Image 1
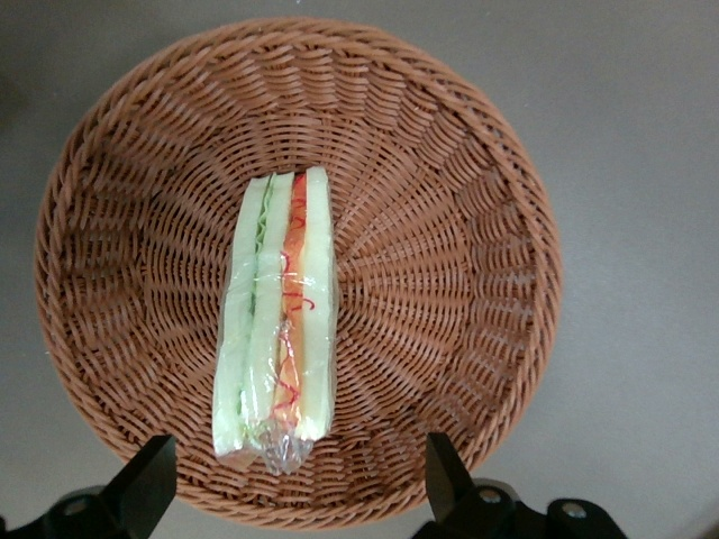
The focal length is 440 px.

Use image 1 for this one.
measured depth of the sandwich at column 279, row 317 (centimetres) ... 20
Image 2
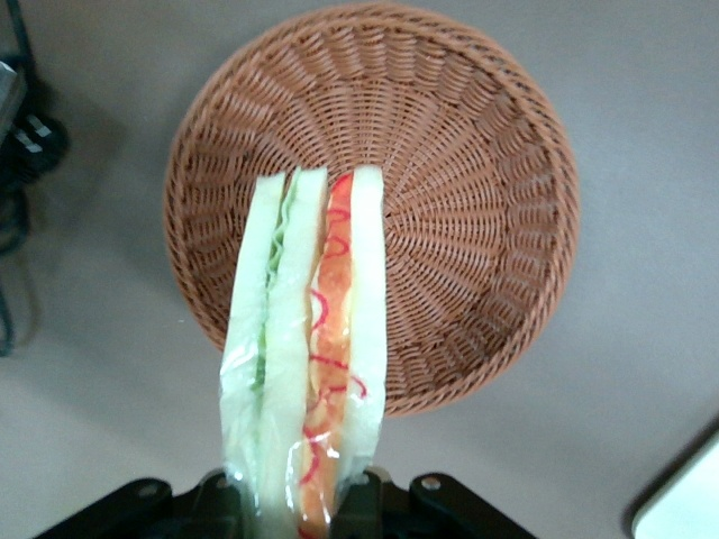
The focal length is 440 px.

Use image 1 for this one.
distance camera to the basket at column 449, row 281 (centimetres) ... 28
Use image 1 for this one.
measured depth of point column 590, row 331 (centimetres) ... 30
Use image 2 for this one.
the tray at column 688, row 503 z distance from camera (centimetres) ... 41
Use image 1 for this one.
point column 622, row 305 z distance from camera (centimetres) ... 30
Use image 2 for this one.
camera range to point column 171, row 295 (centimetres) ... 39
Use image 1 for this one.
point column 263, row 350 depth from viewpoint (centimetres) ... 19
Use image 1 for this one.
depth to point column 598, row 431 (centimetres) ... 32
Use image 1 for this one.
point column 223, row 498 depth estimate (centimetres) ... 27
